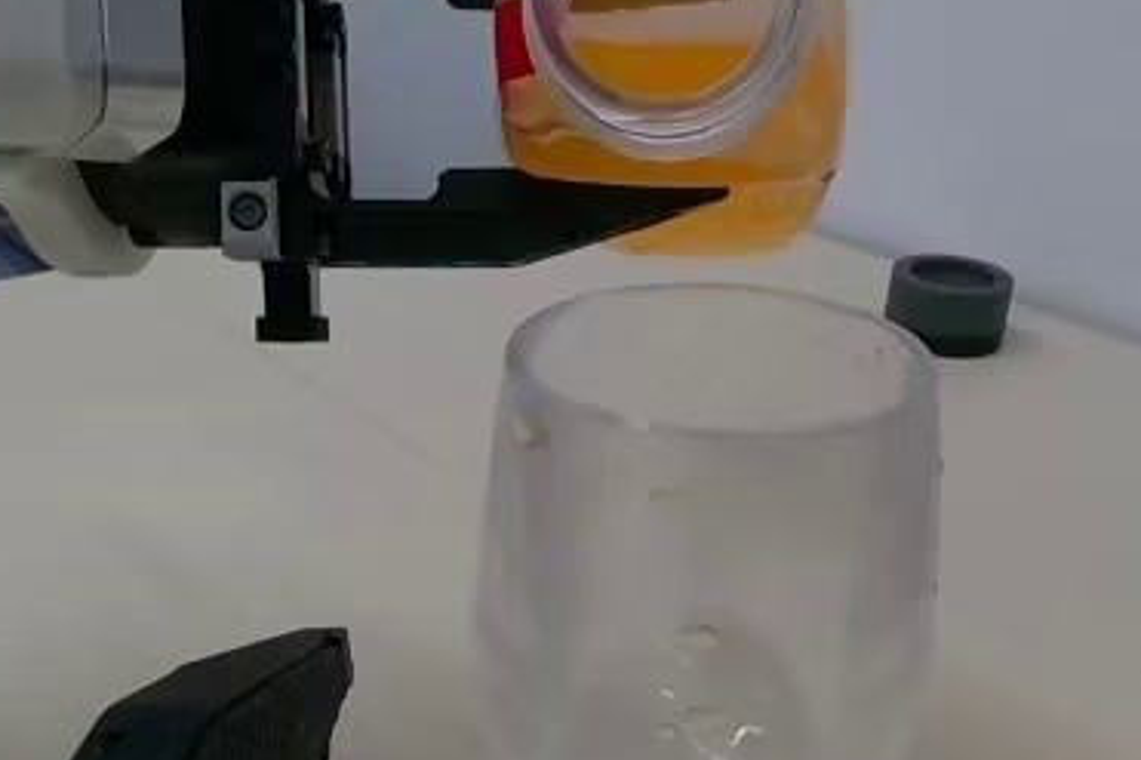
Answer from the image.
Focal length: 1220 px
**Would the cap at (945, 296) make it through a 10 centimeters-wide passage?
[a] No
[b] Yes**
[b]

